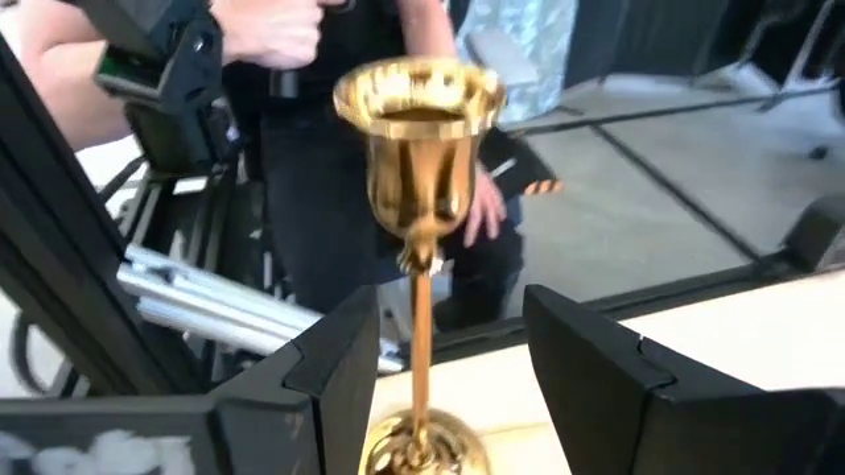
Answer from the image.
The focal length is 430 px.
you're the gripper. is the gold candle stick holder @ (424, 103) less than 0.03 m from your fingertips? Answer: No
